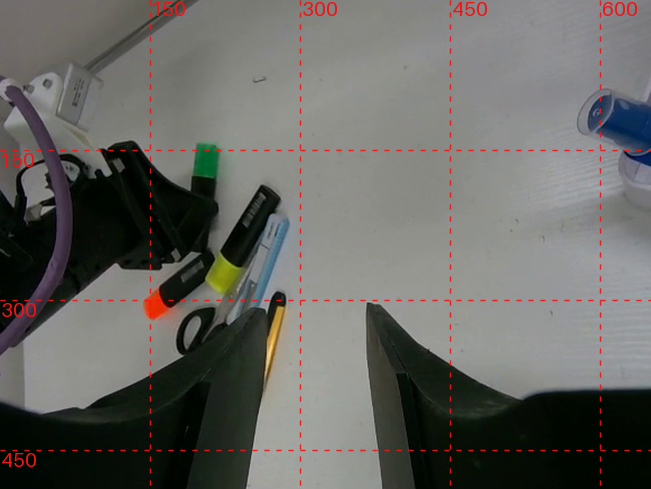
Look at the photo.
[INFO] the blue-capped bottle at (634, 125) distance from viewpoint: 0.155 m
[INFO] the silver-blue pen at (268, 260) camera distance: 0.378 m
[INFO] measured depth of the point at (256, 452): 0.384 m
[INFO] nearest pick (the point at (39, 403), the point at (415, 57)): The point at (415, 57)
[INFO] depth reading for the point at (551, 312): 0.258 m
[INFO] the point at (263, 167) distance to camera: 0.398 m
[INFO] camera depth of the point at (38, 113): 0.278 m
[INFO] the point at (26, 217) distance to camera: 0.281 m
